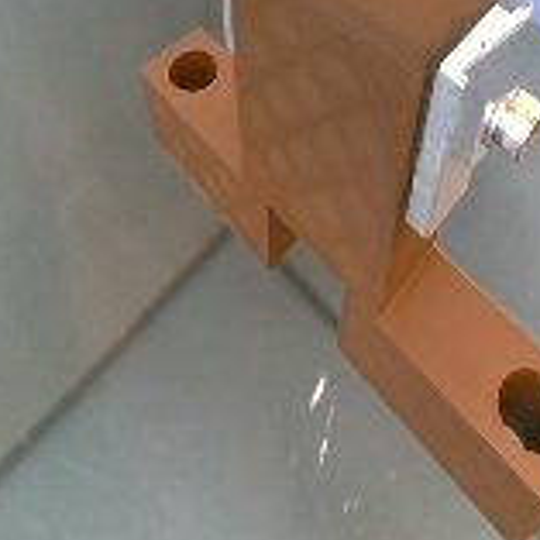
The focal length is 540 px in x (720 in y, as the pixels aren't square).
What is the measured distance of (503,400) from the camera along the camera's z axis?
16.0cm

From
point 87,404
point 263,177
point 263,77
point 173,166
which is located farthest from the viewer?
point 173,166

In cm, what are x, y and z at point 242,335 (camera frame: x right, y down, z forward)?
(-1.9, 3.4, 38.5)

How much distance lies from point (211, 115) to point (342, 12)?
0.093 m

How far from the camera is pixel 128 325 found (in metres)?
0.381

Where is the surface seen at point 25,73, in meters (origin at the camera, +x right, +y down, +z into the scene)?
(-0.150, -0.091, 0.334)

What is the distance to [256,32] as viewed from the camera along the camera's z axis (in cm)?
13.4

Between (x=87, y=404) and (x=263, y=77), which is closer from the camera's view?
(x=263, y=77)

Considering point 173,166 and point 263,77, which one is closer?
point 263,77

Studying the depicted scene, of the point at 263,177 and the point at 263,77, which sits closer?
the point at 263,77

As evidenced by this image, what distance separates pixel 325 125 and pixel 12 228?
26.9cm

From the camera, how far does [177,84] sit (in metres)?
0.210

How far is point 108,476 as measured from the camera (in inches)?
13.63

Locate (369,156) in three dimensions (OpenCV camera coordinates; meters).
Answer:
(0.023, -0.020, 0.122)

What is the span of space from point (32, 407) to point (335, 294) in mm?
206

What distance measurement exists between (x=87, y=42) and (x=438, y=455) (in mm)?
296

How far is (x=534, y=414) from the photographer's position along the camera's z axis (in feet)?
0.513

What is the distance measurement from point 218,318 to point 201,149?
20.7 centimetres

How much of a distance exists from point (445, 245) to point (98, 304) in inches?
9.08

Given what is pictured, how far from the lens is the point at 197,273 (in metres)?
0.408

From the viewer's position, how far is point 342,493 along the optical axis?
1.106ft

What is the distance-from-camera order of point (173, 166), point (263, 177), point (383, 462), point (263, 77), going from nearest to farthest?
point (263, 77) < point (263, 177) < point (383, 462) < point (173, 166)

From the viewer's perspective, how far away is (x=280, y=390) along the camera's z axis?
36.7 centimetres
